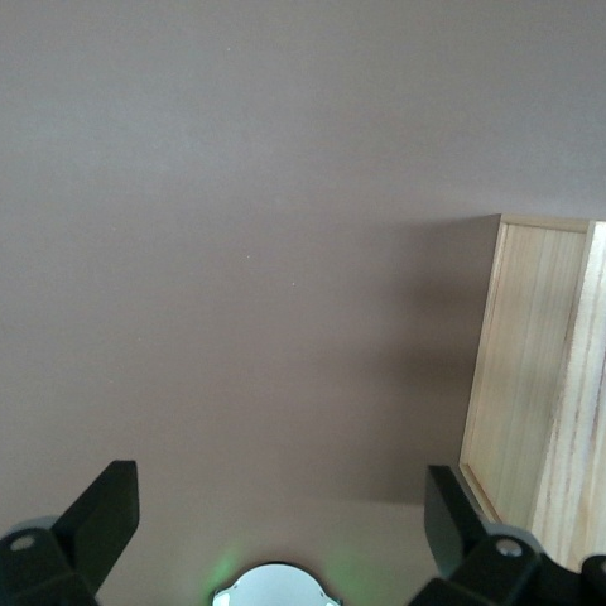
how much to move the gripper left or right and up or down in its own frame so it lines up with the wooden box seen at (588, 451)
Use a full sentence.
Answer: To line the gripper up with the wooden box seen at (588, 451) in its own frame, it should move 262 millimetres right and 93 millimetres down.
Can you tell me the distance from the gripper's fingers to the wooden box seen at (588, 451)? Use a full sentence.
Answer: From the end effector fingertips to the wooden box seen at (588, 451) it is 389 millimetres.
